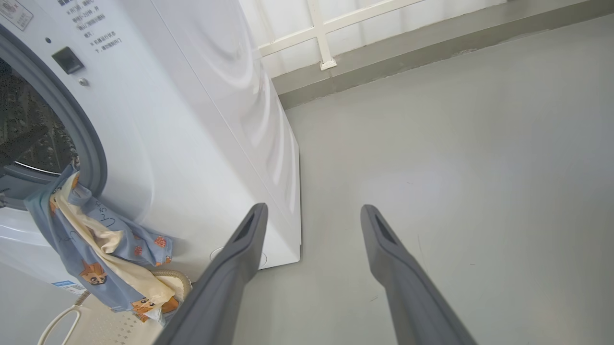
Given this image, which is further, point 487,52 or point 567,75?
point 487,52

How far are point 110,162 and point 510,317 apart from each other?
23.46 inches

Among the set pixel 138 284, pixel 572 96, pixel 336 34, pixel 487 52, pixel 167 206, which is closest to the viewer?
pixel 167 206

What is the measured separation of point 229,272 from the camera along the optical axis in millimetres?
71

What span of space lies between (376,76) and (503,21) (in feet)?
1.653

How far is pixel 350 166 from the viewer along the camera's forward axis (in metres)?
0.662

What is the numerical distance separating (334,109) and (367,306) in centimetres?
70.2

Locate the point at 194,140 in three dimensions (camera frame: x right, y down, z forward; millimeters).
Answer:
(-130, -37, 275)

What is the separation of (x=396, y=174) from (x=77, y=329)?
733 mm

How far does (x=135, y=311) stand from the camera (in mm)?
425

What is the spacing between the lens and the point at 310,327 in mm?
405

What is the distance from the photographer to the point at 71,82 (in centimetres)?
23.9

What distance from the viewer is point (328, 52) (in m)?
1.006

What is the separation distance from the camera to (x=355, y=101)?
91.1 centimetres

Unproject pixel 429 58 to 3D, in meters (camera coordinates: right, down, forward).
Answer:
(0.476, -0.449, 0.930)

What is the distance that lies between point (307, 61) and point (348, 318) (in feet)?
3.394

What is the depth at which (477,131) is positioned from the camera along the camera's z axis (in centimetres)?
60.2

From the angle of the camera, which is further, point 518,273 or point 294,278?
point 294,278

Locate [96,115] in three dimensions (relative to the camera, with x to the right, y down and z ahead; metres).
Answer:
(-0.245, -0.065, 0.267)

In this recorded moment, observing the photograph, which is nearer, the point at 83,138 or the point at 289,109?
the point at 83,138

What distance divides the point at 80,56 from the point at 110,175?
16.7 centimetres

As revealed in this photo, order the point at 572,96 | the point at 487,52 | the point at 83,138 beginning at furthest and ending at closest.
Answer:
the point at 487,52
the point at 572,96
the point at 83,138

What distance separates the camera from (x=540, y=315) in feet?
1.039
